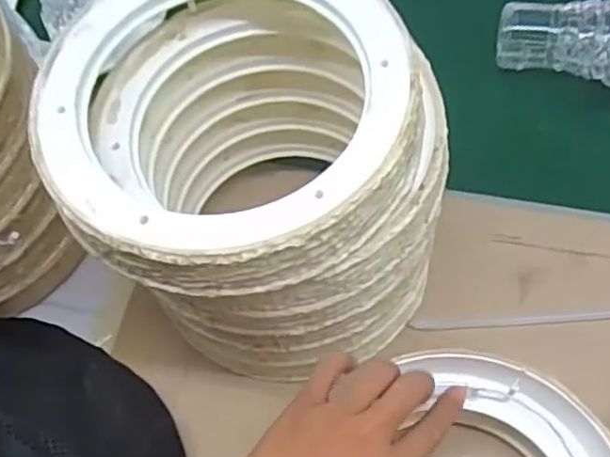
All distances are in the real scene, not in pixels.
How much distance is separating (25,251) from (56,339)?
0.067 m

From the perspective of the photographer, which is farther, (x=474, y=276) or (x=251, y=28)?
(x=474, y=276)

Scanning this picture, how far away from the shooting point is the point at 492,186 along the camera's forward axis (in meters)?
0.957

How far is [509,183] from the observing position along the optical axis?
93.8 cm

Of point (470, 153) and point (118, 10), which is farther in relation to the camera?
point (470, 153)

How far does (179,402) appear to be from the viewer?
462 mm

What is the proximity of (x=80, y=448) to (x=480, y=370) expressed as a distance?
0.262 meters

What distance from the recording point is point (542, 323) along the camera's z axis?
472 mm

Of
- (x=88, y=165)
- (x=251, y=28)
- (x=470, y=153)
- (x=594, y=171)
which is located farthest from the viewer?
(x=470, y=153)

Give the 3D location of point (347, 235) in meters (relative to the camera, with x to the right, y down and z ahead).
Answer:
(0.023, 0.006, 0.330)

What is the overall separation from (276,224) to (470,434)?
0.227 metres

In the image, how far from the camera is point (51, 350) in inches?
18.24

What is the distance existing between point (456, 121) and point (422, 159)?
24.73 inches

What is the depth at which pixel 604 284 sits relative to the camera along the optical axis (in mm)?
485

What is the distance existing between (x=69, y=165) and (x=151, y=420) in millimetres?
188

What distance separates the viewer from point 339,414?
34.1 centimetres

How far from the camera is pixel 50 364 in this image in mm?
450

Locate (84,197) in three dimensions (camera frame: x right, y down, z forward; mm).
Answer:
(-110, -12, 339)

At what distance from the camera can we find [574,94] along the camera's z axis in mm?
845

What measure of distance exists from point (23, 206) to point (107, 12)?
142mm

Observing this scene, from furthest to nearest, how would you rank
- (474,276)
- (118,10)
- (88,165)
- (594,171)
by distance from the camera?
(594,171), (474,276), (118,10), (88,165)

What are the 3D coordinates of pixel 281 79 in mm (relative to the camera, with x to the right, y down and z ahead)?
(-15, -104, 503)
